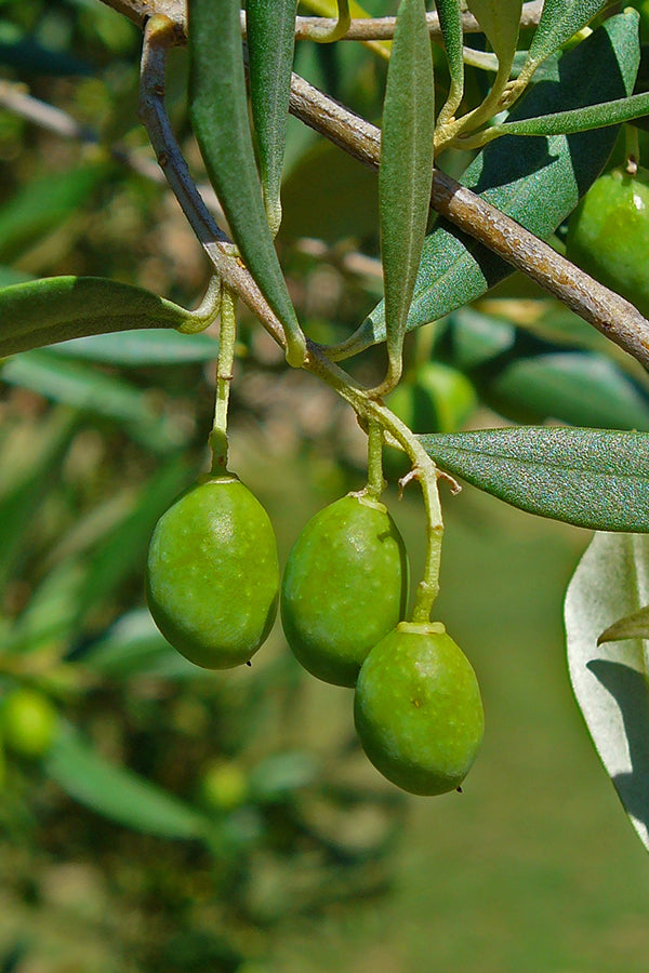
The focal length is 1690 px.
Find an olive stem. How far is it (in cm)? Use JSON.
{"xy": [223, 378], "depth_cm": 19.8}
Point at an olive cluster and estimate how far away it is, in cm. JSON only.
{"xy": [319, 620], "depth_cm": 19.7}
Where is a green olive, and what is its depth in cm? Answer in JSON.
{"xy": [213, 573], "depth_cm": 19.8}
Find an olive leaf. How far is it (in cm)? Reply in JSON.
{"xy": [522, 176], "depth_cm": 22.4}
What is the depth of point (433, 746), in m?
0.194
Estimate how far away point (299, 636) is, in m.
0.198
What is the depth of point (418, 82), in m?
0.189
